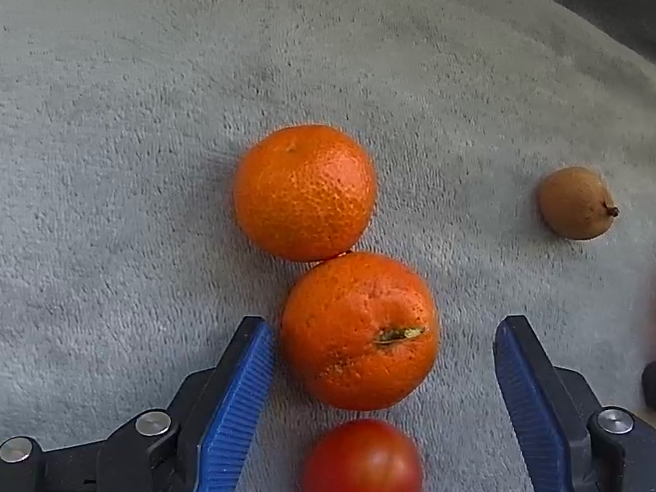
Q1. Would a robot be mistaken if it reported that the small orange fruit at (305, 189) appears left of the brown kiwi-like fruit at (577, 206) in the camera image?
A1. no

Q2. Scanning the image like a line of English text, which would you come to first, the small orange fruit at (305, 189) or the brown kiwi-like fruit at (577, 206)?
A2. the small orange fruit

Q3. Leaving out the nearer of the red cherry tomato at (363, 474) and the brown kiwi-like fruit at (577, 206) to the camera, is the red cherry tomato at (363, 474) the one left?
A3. no

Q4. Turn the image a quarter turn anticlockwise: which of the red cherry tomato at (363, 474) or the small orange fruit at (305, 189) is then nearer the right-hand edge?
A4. the red cherry tomato

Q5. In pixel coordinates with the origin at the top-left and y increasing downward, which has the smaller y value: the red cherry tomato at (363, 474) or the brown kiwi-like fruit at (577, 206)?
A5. the brown kiwi-like fruit

